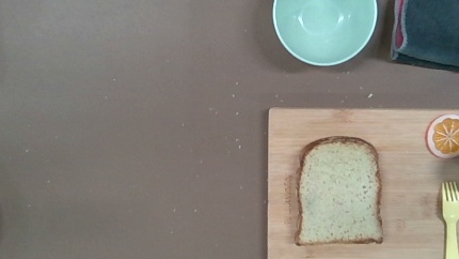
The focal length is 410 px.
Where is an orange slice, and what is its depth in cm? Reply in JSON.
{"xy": [449, 133], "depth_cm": 52.9}
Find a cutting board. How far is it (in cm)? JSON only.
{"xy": [409, 254], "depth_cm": 56.2}
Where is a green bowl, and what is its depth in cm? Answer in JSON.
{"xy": [326, 2], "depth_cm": 50.3}
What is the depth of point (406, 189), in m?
0.546
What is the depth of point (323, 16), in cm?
50.9
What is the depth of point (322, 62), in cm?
49.0
